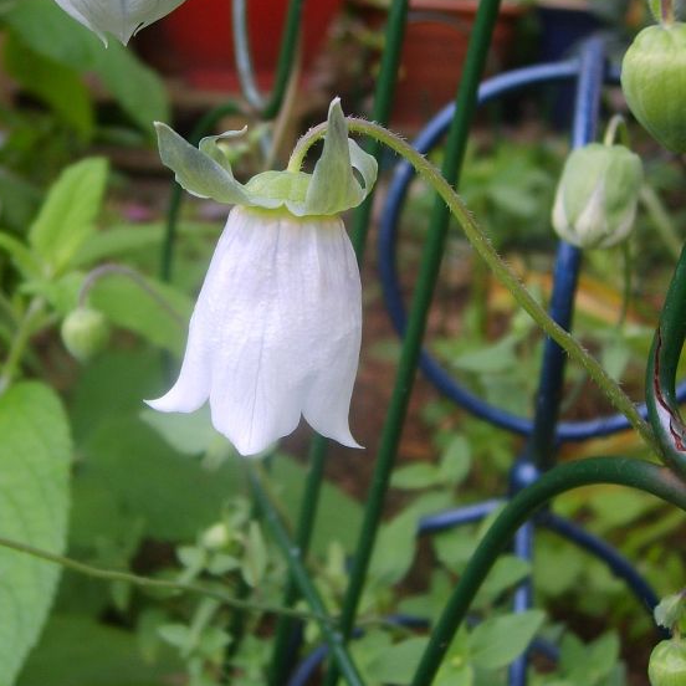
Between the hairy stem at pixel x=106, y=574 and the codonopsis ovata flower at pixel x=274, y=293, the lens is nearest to the codonopsis ovata flower.
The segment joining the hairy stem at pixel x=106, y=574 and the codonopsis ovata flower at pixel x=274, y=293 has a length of 6.1 cm.
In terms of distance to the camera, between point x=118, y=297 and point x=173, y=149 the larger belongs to point x=118, y=297.
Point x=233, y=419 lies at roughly 17.4 cm from the camera.
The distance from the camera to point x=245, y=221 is 17.3 cm.
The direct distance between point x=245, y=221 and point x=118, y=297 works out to 13.0 cm.
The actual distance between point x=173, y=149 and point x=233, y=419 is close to 3.2 cm.
